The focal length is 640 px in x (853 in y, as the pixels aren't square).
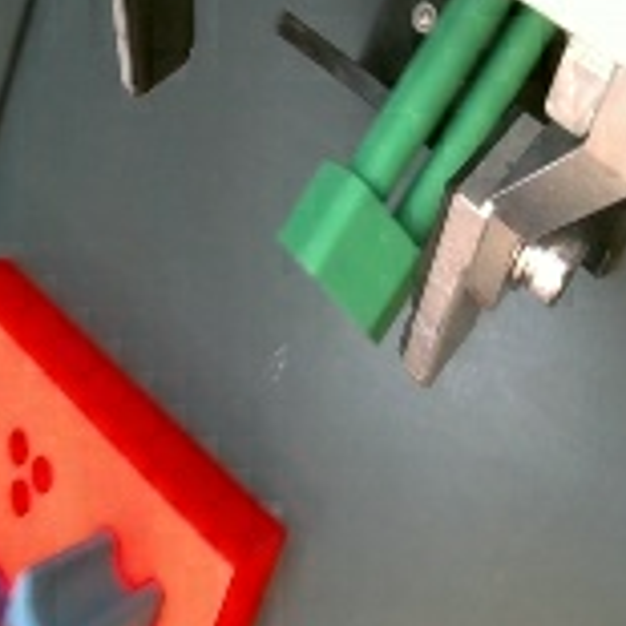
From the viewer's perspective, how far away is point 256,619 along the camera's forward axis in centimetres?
31.8

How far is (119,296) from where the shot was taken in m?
0.35

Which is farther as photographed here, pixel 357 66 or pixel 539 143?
pixel 357 66

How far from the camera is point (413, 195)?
201mm

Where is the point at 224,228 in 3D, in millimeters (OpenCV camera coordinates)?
(-46, -32, 320)

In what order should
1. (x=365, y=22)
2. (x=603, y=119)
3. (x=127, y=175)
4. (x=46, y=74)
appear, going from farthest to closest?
(x=46, y=74), (x=127, y=175), (x=365, y=22), (x=603, y=119)

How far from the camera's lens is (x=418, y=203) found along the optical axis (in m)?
0.20

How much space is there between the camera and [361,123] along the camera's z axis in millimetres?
288

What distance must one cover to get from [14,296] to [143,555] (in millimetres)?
151

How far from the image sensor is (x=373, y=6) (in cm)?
28.4

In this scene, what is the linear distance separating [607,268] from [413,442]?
94 millimetres

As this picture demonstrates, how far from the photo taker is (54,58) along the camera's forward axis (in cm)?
36.7

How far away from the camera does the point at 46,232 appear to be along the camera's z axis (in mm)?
373

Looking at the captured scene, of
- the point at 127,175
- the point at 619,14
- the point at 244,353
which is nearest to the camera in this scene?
the point at 619,14

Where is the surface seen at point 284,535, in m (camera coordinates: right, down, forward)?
(-0.014, 0.081, 0.308)

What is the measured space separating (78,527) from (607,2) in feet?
0.96

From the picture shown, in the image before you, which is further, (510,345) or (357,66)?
(510,345)

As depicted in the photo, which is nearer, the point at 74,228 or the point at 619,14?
the point at 619,14

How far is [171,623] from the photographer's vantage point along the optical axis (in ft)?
0.92

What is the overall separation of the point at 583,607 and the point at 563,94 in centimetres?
20.0

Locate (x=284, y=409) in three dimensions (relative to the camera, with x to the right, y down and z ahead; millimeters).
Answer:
(-14, 35, 308)

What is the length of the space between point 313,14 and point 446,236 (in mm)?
206

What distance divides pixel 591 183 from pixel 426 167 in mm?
105
